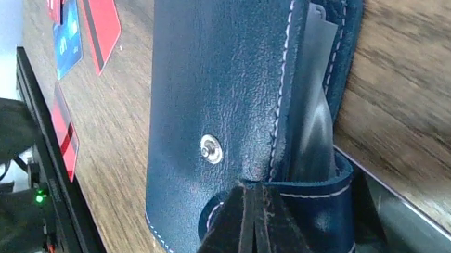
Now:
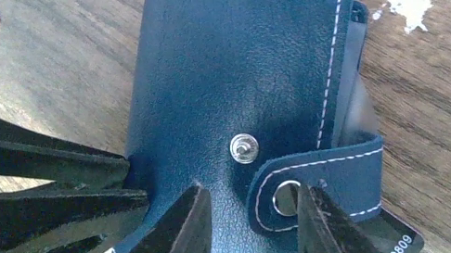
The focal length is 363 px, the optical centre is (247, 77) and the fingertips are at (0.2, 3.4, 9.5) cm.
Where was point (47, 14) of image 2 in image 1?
[141, 17]
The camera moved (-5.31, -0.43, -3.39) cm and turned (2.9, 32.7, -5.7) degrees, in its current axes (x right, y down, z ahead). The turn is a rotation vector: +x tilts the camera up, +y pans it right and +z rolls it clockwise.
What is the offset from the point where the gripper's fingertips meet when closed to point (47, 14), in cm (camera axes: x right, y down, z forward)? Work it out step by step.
Same point in image 1: (141, 17)
Lens distortion: small
Corrected for the turn = (141, 17) rotated by (-2.9, -32.7, 5.7) degrees = (-156, -15)
Parallax in x = -156 - 47 = -203 px
Pixels from centre = -156 - 247 = -403 px
Depth = (focal length * move right - pixels from centre * move ahead) / parallax = (363 * (-5.31) - (-403) * (-3.39)) / (-203) = (-1927.53 - 1366.17) / (-203) = -3293.7 / (-203) = 16.2 cm
Right of the camera = (x - centre x) * depth / focal length = (47 - 247) * 16.2 / 363 = -8.9 cm
Down from the camera = (y - centre y) * depth / focal length = (14 - 77) * 16.2 / 363 = -2.8 cm
From the fingertips = (right, down, depth) - fingertips = (-8.9, -2.8, 16.2) - (0.2, 3.4, 9.5) = (-9.1, -6.2, 6.7) cm
Between the fingers? no
